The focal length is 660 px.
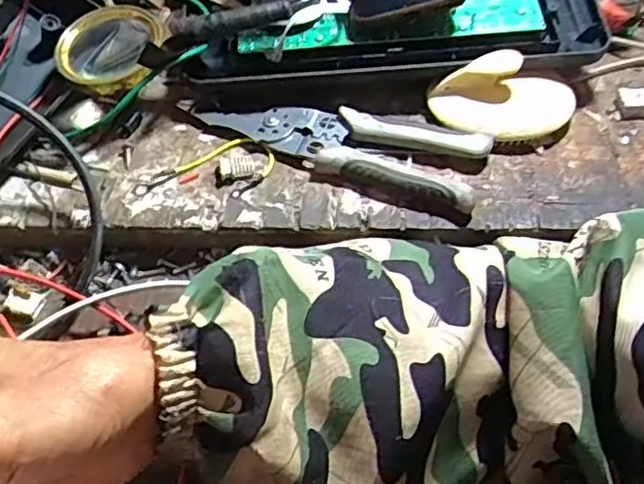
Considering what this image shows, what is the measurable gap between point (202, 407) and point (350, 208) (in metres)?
0.172

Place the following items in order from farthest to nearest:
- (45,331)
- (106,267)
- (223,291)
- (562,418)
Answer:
(106,267)
(45,331)
(562,418)
(223,291)

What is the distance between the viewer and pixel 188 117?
0.450 m

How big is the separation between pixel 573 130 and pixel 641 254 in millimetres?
125

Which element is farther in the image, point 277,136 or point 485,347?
point 277,136

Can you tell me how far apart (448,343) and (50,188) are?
0.862 ft

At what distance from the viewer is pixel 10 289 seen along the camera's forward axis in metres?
0.394

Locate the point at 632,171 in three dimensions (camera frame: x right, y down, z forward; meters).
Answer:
(0.199, -0.045, 0.420)

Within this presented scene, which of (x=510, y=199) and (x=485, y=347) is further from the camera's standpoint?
(x=510, y=199)

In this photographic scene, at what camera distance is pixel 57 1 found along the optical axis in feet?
1.458

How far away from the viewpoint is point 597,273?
13.72 inches

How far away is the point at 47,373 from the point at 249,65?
0.849ft

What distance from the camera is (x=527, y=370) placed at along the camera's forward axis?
32.5 cm

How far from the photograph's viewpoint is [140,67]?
1.330ft

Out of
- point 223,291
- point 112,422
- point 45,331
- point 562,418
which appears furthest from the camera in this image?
point 45,331

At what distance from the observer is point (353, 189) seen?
0.413 meters

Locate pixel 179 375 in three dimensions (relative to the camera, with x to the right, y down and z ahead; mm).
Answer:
(-59, 55, 270)

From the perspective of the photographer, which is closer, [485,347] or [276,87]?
[485,347]

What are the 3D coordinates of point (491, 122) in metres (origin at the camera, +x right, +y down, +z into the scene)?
(0.110, -0.078, 0.427)

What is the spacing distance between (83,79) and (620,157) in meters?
0.349

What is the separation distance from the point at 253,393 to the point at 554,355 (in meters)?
0.151

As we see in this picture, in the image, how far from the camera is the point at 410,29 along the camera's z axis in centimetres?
45.2

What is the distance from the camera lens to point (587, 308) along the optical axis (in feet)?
1.114
